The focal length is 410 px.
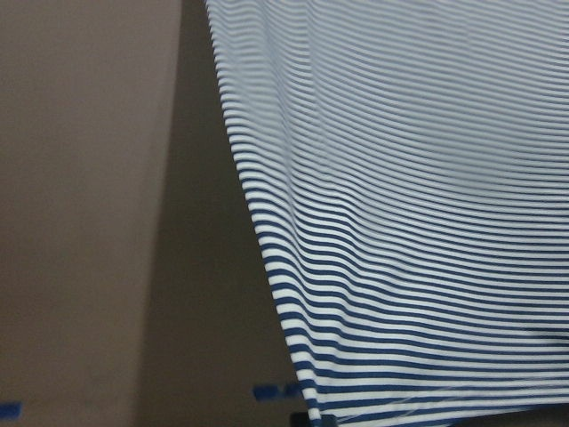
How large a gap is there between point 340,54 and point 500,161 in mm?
149

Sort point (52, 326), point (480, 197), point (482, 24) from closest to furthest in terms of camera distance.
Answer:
1. point (52, 326)
2. point (480, 197)
3. point (482, 24)

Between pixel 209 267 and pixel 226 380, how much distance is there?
6.8cm

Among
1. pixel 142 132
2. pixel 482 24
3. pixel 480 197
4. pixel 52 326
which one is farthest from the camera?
pixel 482 24

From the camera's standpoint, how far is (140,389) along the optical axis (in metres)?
0.237

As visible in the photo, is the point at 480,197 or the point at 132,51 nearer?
the point at 132,51

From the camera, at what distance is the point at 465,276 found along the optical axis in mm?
271

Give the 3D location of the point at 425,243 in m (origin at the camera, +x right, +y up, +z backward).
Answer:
(0.094, -0.018, -0.278)

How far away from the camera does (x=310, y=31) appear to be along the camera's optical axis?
1.013ft

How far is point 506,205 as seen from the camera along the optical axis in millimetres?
308

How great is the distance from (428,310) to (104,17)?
27.3 cm

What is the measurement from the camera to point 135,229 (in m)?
0.253

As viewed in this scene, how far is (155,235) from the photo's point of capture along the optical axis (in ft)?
0.835

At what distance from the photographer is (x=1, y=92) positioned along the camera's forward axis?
243 mm

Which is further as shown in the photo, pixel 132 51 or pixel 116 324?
pixel 132 51

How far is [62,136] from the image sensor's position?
0.818 ft

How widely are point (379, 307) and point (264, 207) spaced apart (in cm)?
9.5

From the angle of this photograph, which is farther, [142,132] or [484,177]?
[484,177]

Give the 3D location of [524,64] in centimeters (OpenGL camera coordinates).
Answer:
(20.5, 13.0, -35.3)

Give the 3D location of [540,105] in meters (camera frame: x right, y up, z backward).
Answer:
(0.215, 0.093, -0.347)

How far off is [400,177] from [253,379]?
0.169 m

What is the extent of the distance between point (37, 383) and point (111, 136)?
147 mm

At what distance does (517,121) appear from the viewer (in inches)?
13.23
